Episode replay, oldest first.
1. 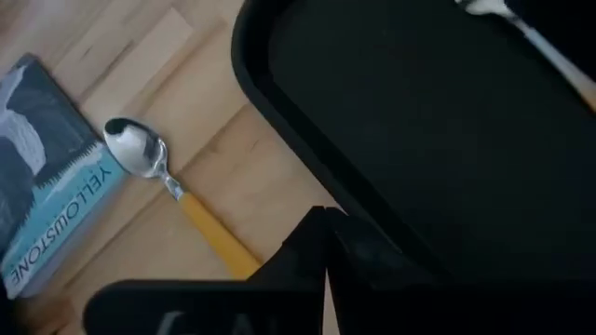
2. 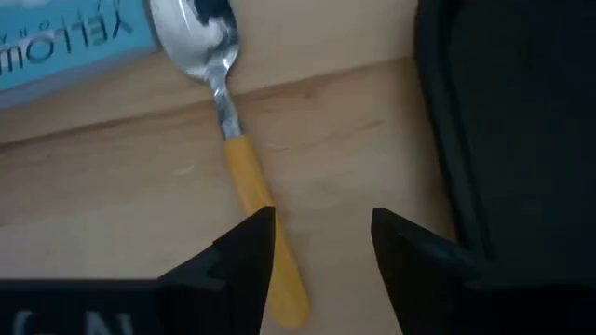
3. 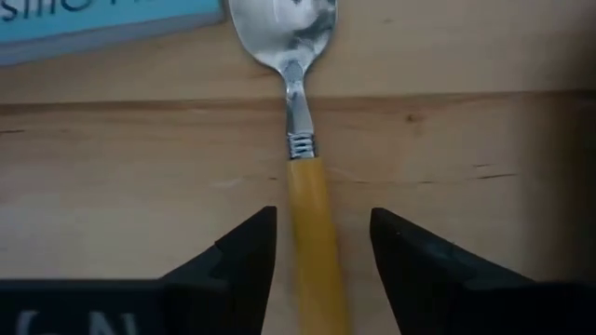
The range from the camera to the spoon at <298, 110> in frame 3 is eleven centimetres.
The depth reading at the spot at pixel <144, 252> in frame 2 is fifteen centimetres.
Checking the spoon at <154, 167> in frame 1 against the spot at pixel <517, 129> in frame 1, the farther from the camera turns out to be the spoon at <154, 167> in frame 1.
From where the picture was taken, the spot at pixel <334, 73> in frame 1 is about twenty-one centimetres away.
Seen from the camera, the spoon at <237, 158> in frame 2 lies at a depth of fifteen centimetres.
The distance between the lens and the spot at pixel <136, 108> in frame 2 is sixteen centimetres.
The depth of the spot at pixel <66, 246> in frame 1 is twenty-six centimetres.
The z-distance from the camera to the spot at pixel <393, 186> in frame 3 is eleven centimetres.
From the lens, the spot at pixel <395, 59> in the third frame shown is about eleven centimetres away.
